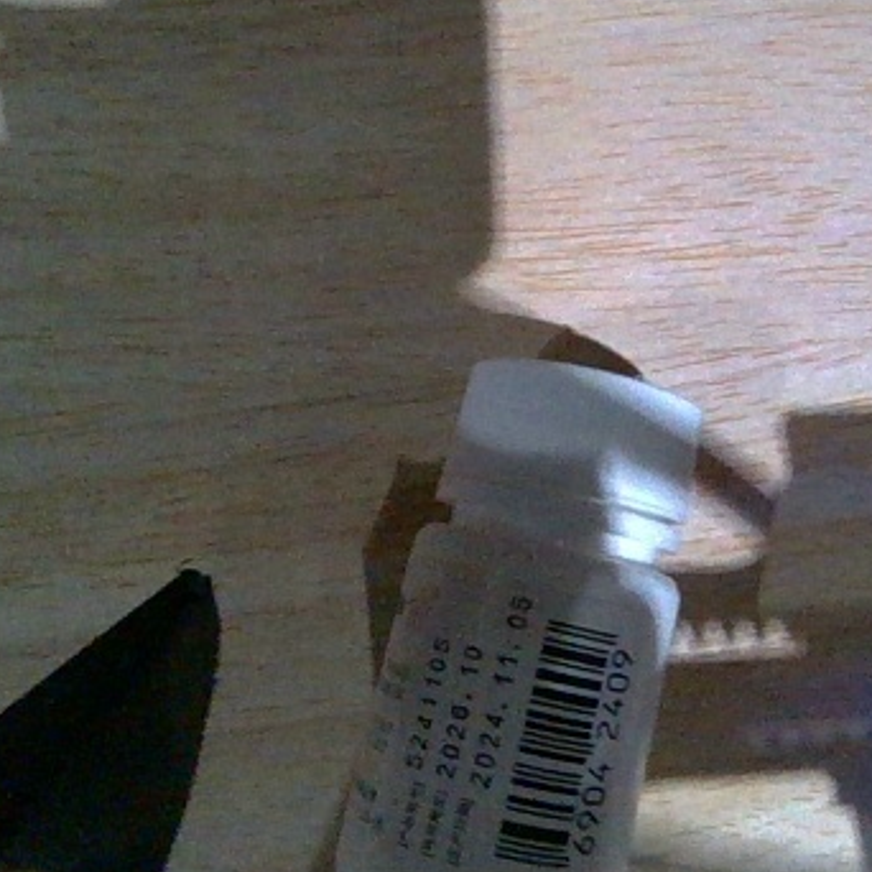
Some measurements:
Question: sideways and vertical correction to aim the gripper at the bottle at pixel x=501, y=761 (meters)?
Answer: left by 0.011 meters, then down by 0.007 meters

